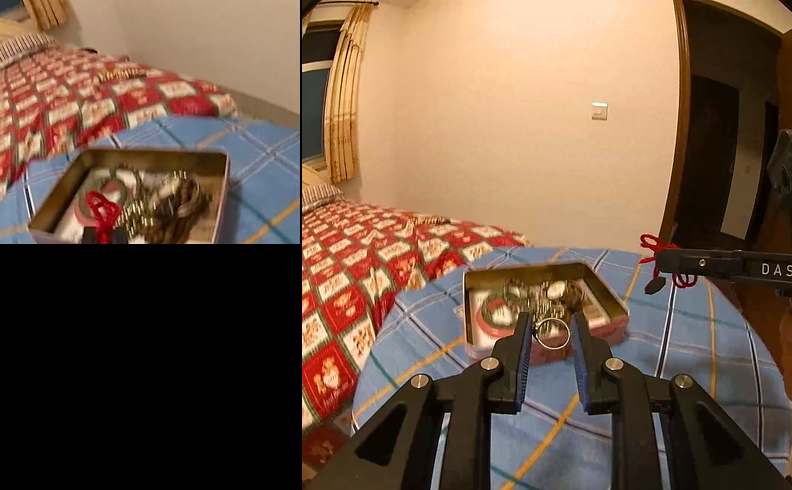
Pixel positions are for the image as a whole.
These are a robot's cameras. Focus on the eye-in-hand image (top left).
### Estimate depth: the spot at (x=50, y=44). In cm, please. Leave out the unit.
182.5

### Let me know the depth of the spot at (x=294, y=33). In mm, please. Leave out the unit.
1094

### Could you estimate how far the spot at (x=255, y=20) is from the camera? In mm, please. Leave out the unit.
1251

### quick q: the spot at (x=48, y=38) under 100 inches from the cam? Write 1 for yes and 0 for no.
1

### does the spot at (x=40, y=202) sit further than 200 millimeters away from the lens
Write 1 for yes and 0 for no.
1

